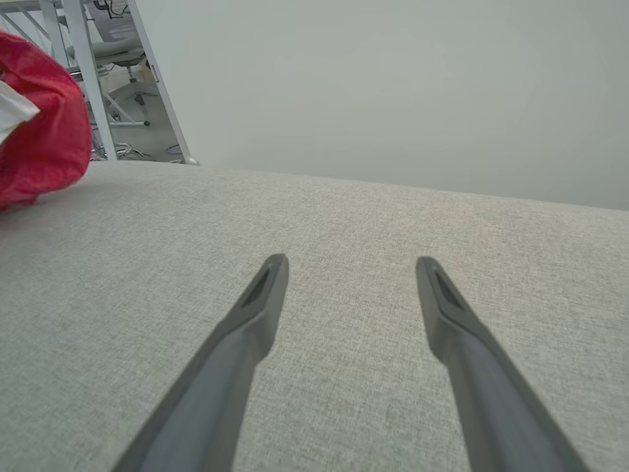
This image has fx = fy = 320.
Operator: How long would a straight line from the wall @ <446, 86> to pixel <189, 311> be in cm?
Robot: 44.5 cm
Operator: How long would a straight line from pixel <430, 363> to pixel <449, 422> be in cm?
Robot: 2.9 cm
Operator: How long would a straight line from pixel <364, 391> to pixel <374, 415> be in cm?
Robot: 1.2 cm
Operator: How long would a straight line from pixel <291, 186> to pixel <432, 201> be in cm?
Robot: 15.4 cm
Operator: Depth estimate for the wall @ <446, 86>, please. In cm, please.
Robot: 44.6 cm
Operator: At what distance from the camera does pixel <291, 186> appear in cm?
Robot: 36.3 cm
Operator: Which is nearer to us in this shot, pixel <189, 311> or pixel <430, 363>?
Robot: pixel <430, 363>
